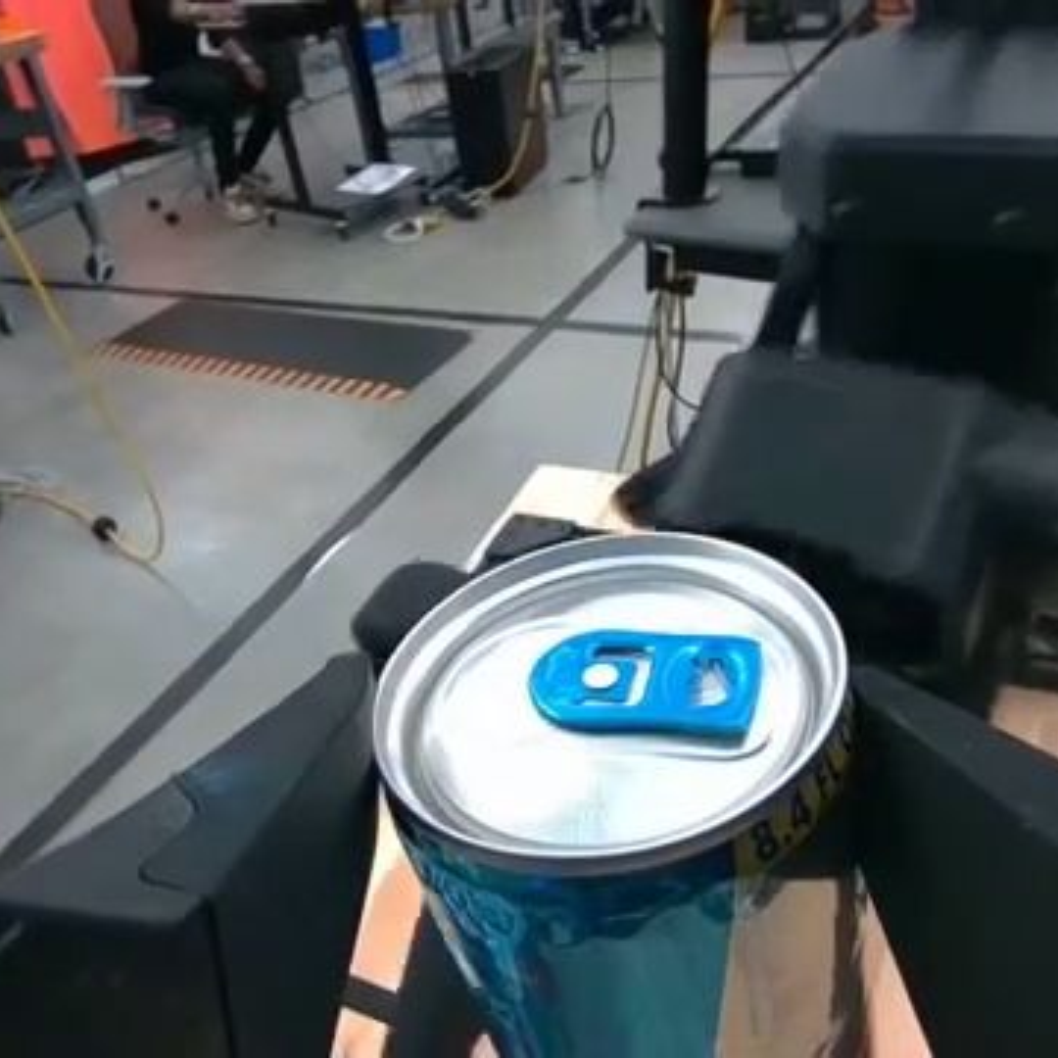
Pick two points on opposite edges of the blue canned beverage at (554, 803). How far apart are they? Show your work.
Real size ≈ 4.3 cm
Opposite edges: (392, 811), (839, 791)
Size in the image = √((839 − 392)² + (811 − 791)²) = 447 px
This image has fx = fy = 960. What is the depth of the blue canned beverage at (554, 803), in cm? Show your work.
Depth = focal length × real size / size in the image = 960 × 4.3 / 447 = 9.2 cm
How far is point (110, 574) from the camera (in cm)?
244.1
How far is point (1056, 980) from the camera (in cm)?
6.5
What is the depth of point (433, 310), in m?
3.550
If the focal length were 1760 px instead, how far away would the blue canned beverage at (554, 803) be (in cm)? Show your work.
Depth = focal length × real size / size in the image = 1760 × 4.3 / 447 = 16.9 cm
